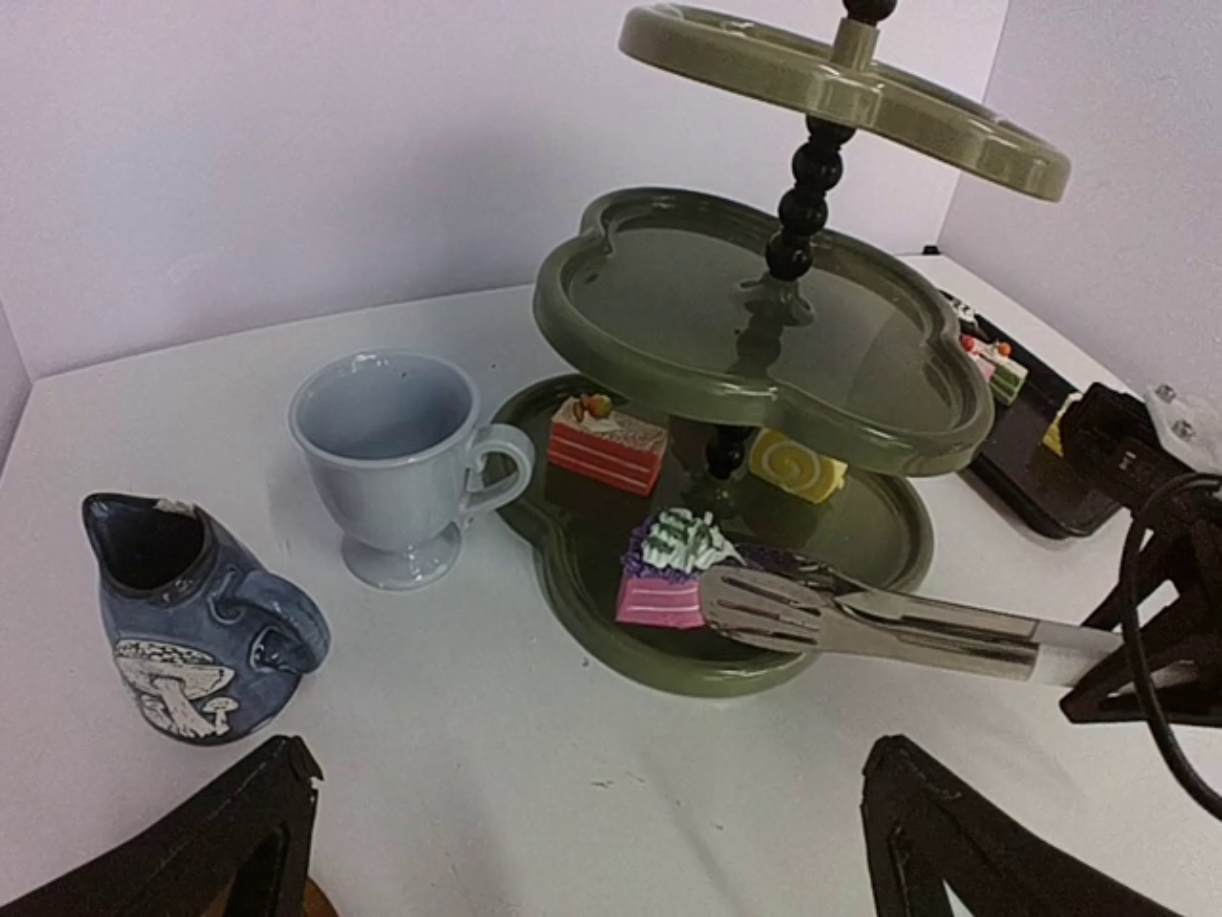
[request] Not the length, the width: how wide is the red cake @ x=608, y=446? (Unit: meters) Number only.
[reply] 0.039
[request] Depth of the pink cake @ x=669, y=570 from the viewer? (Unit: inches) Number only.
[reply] 10.6
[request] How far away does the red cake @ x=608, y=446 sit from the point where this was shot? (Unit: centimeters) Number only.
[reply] 37.0
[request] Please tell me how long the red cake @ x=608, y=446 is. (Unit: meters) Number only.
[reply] 0.067
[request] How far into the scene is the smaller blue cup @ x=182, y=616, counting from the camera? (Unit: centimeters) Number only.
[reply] 20.6
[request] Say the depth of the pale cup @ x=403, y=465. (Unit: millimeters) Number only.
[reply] 254
